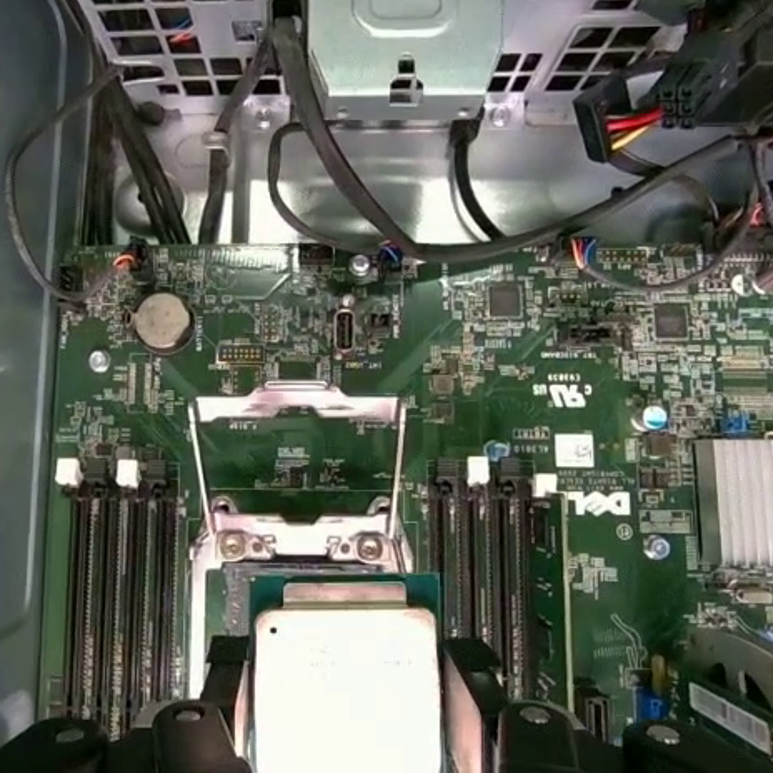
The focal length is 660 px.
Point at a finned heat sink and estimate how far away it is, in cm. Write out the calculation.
Pixel: (760, 498)
Opposite edges: (763, 438), (763, 567)
Span in pixels = 567 − 438 = 129 px
Actual span ≈ 4.2 cm
Depth = focal length × actual span / span in pixels = 660 × 4.2 / 129 = 21.5 cm
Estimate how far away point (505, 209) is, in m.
0.254
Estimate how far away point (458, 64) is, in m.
0.162
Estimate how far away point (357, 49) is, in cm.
16.3
